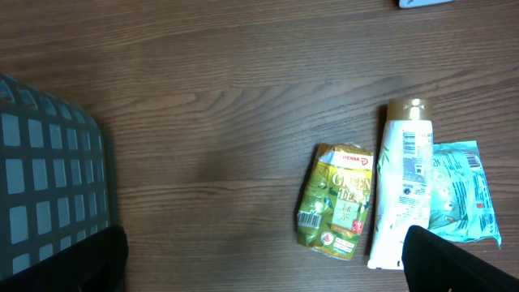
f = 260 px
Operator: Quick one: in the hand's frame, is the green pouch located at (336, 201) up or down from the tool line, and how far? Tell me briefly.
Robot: Move 12.2 cm down.
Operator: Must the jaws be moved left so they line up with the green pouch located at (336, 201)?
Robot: No
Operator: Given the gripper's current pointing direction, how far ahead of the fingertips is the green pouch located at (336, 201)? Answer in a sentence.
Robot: In the pointing direction, the distance still to close between the jaws and the green pouch located at (336, 201) is 17.9 cm.
